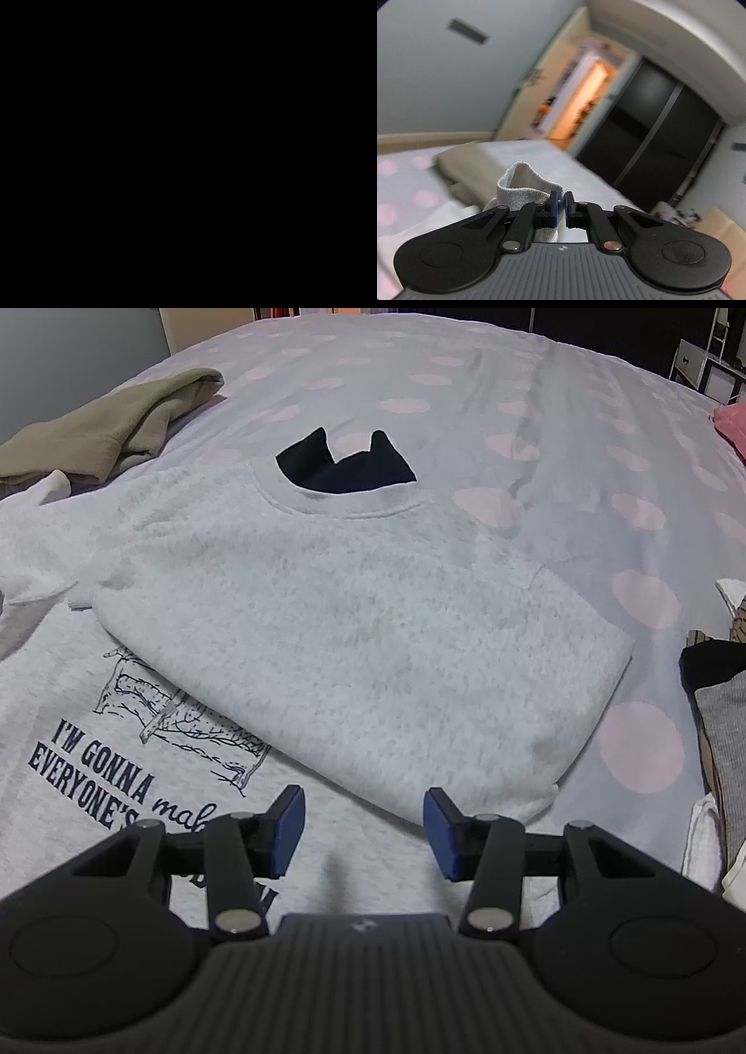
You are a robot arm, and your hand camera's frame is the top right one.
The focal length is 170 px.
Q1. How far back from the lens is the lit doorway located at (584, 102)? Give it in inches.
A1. About 127.8 in.

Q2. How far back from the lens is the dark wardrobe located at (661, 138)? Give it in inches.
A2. About 86.0 in.

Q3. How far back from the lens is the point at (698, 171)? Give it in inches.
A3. About 80.5 in.

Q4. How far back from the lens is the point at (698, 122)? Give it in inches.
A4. About 78.2 in.

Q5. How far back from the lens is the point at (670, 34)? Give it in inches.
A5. About 55.5 in.

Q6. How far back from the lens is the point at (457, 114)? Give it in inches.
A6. About 56.0 in.

